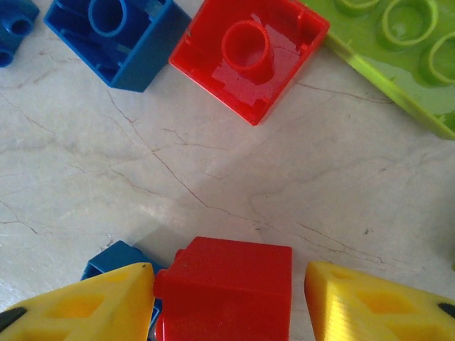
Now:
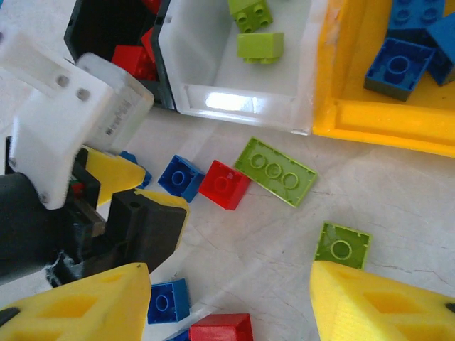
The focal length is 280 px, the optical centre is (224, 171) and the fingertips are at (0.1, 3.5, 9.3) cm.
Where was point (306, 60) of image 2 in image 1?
out of view
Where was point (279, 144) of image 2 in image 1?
out of view
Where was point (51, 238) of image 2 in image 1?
out of view
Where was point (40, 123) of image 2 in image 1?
out of view
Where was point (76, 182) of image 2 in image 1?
out of view
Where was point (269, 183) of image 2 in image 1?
[379, 62]
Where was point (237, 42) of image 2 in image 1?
out of view
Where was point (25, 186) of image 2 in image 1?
out of view
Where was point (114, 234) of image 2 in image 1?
out of view
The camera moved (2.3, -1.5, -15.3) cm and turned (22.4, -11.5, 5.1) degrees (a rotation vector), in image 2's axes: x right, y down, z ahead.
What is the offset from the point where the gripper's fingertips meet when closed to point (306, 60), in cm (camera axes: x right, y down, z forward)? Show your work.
Match in image 1: out of view, so can't triangulate
Estimated depth ≈ 16.9 cm
Right of the camera = (x − centre x) × depth / focal length = (306 − 224) × 16.9 / 280 = 4.9 cm
Down from the camera = (y − centre y) × depth / focal length = (60 − 171) × 16.9 / 280 = -6.7 cm
Offset = (right, down, depth) − fingertips = (4.9, -6.7, 16.9) − (0.1, 3.5, 9.3) = (4.8, -10.2, 7.6) cm
Would the fingertips close on that exact spot? no
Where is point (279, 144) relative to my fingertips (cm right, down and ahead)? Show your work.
Match in image 1: out of view, so can't triangulate
Estimated depth ≈ 24.2 cm
Right of the camera = (x − centre x) × depth / focal length = (279 − 224) × 24.2 / 280 = 4.8 cm
Down from the camera = (y − centre y) × depth / focal length = (144 − 171) × 24.2 / 280 = -2.3 cm
Offset = (right, down, depth) − fingertips = (4.8, -2.3, 24.2) − (0.1, 3.5, 9.3) = (4.7, -5.8, 14.9) cm
Would the fingertips close on that exact spot? no
